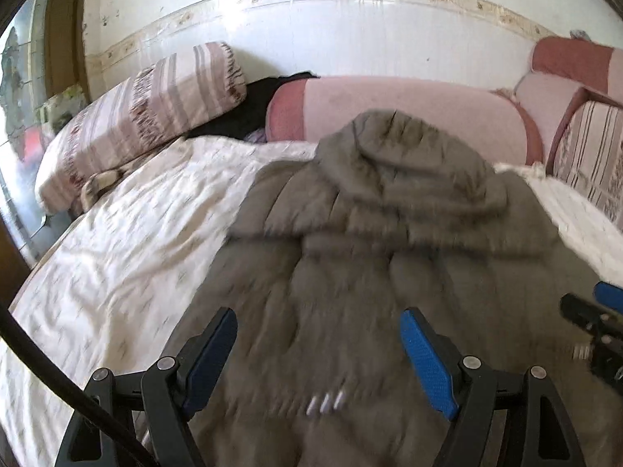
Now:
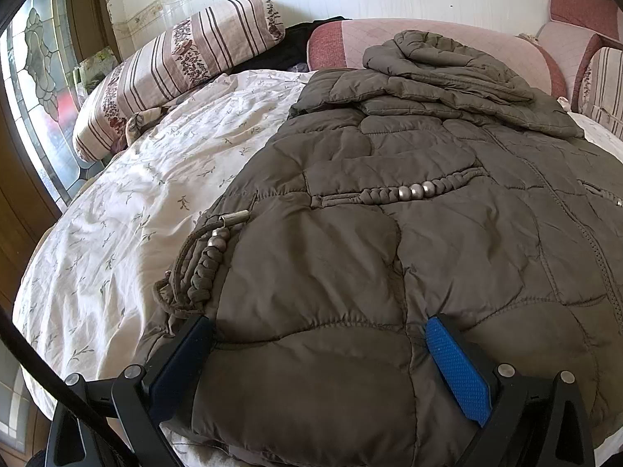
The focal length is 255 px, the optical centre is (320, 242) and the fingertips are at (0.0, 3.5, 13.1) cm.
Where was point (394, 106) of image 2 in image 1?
[336, 242]
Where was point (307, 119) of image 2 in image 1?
[238, 263]
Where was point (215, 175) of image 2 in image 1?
[152, 314]
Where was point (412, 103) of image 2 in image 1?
[356, 241]
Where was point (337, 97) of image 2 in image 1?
[271, 231]
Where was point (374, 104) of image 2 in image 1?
[312, 240]
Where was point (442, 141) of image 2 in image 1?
[375, 321]
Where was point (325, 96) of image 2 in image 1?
[260, 226]
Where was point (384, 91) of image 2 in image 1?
[325, 227]
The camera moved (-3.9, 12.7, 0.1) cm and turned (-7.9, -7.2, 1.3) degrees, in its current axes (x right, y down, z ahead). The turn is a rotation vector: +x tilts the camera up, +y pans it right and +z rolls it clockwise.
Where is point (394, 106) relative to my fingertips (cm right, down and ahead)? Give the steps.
In image 1: (336, 242)
Lens distortion: too large to triangulate
Depth by eye: about 25.9 cm
Right of the camera: about 8.8 cm
Down from the camera: about -16.0 cm
Offset = (right, down, depth) - fingertips = (8.8, -16.0, 25.9) - (0.0, 3.5, 13.1) = (8.8, -19.5, 12.8) cm
Would closing now pinch that exact spot? no
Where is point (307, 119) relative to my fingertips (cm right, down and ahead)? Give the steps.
In image 1: (238, 263)
Lens distortion: too large to triangulate
Depth by eye: about 26.7 cm
Right of the camera: about -1.4 cm
Down from the camera: about -14.1 cm
Offset = (right, down, depth) - fingertips = (-1.4, -14.1, 26.7) - (0.0, 3.5, 13.1) = (-1.4, -17.6, 13.6) cm
Would closing now pinch that exact spot? no
